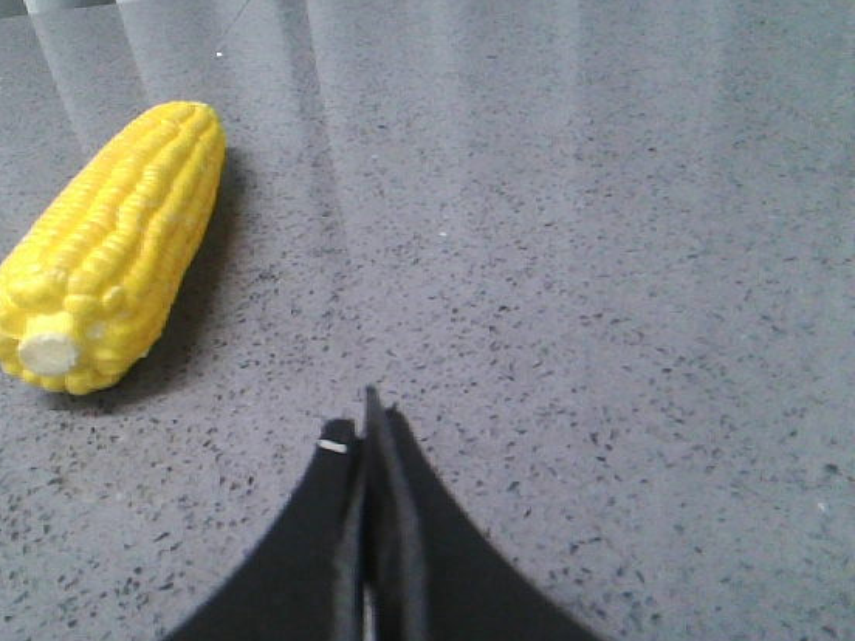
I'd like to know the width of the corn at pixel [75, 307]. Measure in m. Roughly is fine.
0.05
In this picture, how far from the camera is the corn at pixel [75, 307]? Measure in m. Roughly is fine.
0.21
